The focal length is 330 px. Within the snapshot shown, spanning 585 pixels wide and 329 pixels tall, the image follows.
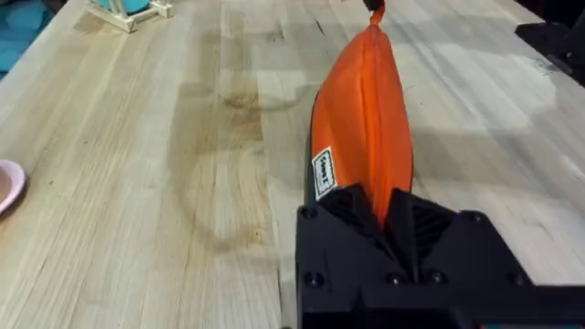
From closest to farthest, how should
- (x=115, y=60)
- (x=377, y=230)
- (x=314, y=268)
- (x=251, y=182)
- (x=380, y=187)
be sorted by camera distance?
1. (x=314, y=268)
2. (x=377, y=230)
3. (x=380, y=187)
4. (x=251, y=182)
5. (x=115, y=60)

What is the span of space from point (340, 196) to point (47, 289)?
0.21 meters

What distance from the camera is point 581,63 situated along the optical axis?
40.1 centimetres

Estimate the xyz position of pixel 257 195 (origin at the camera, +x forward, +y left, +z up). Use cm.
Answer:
(28.6, 2.8, -2.3)

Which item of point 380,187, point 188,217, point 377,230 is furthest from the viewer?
point 188,217

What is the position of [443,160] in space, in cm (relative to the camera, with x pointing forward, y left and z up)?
(31.3, -14.4, 0.7)

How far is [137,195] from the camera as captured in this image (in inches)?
11.31

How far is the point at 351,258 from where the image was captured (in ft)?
0.44

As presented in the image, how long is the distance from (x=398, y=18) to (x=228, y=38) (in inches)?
10.59

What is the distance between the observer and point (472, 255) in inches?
5.40

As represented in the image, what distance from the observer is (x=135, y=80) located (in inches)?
16.10

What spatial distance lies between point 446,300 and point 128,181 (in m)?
0.28

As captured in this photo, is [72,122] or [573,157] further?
[72,122]

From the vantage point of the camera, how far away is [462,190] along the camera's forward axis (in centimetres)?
28.7

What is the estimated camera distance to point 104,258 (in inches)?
9.72

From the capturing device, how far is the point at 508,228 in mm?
261

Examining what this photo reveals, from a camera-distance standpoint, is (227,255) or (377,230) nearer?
(377,230)

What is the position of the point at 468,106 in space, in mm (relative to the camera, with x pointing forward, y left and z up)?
(369, -198, 68)

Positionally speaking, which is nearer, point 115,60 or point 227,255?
point 227,255

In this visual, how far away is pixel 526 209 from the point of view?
27.3 centimetres

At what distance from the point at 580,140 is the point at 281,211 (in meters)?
0.31

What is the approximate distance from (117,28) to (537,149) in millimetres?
571

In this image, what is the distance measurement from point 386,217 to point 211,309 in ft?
0.43
